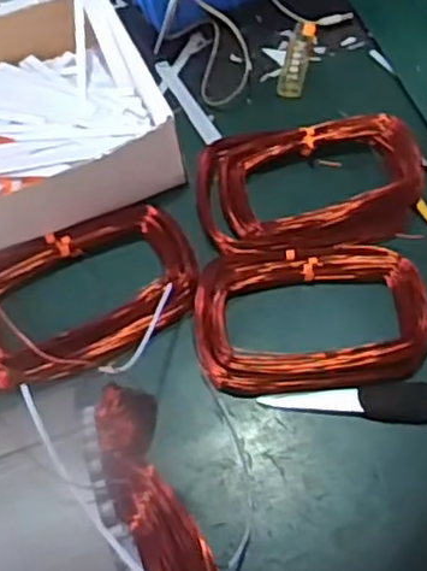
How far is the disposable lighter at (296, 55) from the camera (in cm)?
69.7
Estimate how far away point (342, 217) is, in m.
0.613
